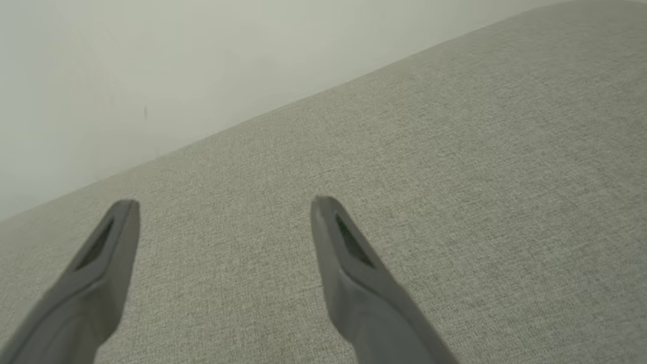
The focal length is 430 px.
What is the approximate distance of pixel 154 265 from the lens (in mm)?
273

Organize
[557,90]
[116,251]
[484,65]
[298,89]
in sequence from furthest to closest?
[298,89], [484,65], [557,90], [116,251]

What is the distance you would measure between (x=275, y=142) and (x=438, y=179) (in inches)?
5.85

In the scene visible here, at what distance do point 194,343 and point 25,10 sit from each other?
0.504 metres

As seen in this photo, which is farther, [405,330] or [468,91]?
[468,91]

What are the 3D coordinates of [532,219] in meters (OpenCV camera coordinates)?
(0.100, 0.019, 0.231)

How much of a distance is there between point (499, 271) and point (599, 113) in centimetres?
13.7

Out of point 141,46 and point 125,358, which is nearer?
point 125,358

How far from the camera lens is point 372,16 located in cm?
59.0

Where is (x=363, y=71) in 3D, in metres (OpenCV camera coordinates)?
(0.052, -0.153, 0.623)

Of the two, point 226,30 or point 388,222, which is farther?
point 226,30

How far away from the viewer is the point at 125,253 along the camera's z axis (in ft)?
0.301

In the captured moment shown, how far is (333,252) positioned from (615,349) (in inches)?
5.52

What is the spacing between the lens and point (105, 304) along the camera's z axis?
8.0 cm

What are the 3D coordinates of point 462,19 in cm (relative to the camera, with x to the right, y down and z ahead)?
(17.9, -21.4, 61.9)

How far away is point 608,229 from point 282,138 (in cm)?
23.2

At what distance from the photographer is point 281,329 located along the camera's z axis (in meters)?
0.211

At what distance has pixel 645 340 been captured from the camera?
0.176 meters

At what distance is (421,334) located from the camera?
0.245 feet

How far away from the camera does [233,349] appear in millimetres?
208

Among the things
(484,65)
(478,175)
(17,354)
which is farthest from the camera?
(484,65)

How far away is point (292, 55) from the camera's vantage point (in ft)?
1.936

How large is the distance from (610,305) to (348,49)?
0.480 m
